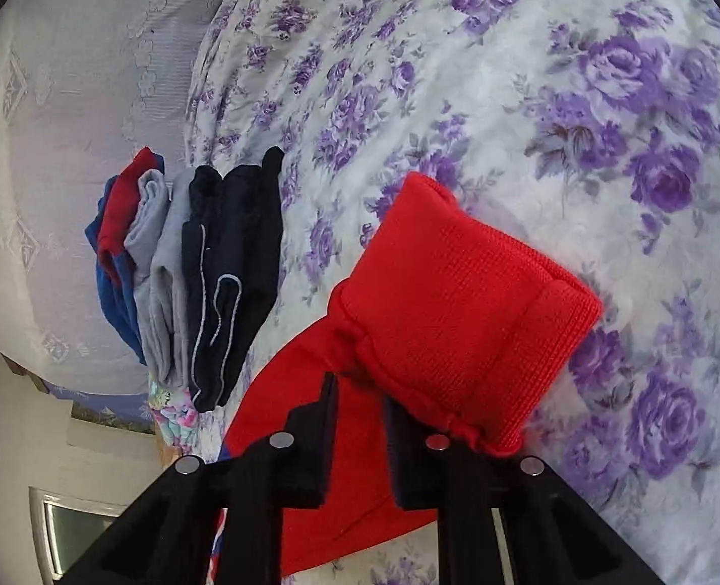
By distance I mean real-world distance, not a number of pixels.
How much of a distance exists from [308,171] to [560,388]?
211 millimetres

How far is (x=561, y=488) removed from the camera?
0.161 ft

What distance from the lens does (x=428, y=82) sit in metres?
0.114

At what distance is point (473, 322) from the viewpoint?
69mm

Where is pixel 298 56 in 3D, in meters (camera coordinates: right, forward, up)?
(-0.073, 0.288, 0.285)

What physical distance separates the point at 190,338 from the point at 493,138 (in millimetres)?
301

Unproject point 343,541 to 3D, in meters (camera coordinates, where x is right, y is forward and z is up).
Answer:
(-0.008, 0.105, -0.110)

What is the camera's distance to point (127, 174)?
0.794 feet

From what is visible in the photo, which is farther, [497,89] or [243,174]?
[243,174]

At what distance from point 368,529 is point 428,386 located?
0.073 meters

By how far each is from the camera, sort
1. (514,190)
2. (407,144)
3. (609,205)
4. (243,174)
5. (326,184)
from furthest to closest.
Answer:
(243,174) > (326,184) > (407,144) > (514,190) > (609,205)

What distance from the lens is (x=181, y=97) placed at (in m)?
0.402

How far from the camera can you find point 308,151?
0.728ft

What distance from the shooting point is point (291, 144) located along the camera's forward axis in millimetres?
268

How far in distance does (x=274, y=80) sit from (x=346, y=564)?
1.576 ft

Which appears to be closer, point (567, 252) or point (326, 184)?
point (567, 252)

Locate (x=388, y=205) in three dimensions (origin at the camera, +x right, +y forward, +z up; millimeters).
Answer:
(12, 128, 37)

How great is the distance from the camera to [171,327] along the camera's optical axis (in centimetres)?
27.3

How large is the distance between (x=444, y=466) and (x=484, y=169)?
0.087 metres

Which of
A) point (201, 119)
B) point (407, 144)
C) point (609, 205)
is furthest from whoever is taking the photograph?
point (201, 119)

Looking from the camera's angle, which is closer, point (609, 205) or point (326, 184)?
point (609, 205)

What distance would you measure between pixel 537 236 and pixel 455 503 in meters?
0.068

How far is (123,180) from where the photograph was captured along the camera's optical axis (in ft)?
0.777
